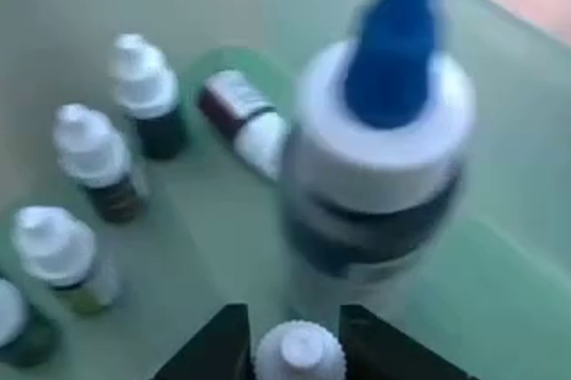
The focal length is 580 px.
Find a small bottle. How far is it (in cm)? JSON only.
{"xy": [65, 259], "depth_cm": 14.9}
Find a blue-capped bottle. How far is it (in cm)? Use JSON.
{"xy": [386, 99], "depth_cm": 8.5}
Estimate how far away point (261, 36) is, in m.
0.224
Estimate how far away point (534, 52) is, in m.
0.211
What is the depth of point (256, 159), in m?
0.185
